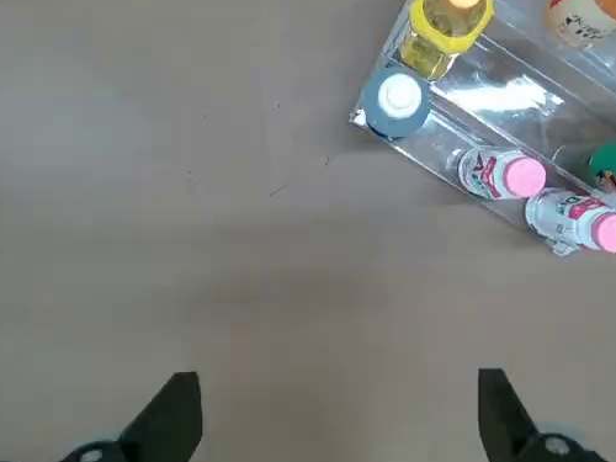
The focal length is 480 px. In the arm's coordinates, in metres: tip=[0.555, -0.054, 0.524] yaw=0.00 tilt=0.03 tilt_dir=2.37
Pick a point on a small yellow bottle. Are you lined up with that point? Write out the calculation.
Small yellow bottle: pixel (451, 10)
Going straight down, the gripper lands at: (372, 209)
Error right in the image: about 0.065 m
Error up in the image: about 0.178 m
Image right, in the arm's axes = (cos(yaw), sin(yaw)) = (cos(0.00), sin(0.00)) = (1.000, 0.000)
Image up, in the arm's axes = (-sin(yaw), cos(yaw)) = (0.000, 1.000)
Move = error right * image right + error up * image up = 0.065 * (1.000, 0.000) + 0.178 * (0.000, 1.000) = (0.065, 0.178) m
Target = tip + move = (0.555, -0.054) + (0.065, 0.178) = (0.620, 0.124) m
Distance to move = sqrt(0.065^2 + 0.178^2) = 0.189 m
Lined up (within 0.02 m)? 0.189 >= 0.02, so no
